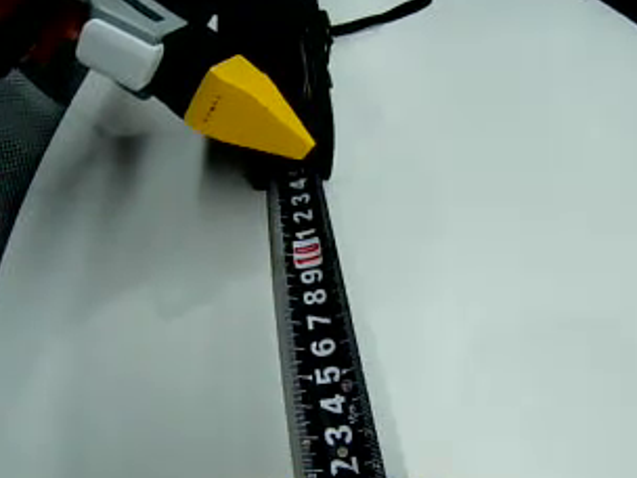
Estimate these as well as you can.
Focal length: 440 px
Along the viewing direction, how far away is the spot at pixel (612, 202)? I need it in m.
0.174 metres

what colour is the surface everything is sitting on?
The surface is white.

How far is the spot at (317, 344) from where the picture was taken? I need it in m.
0.136 metres

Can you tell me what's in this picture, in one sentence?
A black strip with printed numbers runs along a white surface toward a dark object, with a yellow pointed piece above it.

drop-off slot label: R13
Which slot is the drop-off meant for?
The drop-off slot is R13.

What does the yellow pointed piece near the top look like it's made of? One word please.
Plastic

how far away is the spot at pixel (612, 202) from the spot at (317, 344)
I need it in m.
0.152 metres

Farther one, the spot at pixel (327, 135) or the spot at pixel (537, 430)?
The spot at pixel (327, 135)

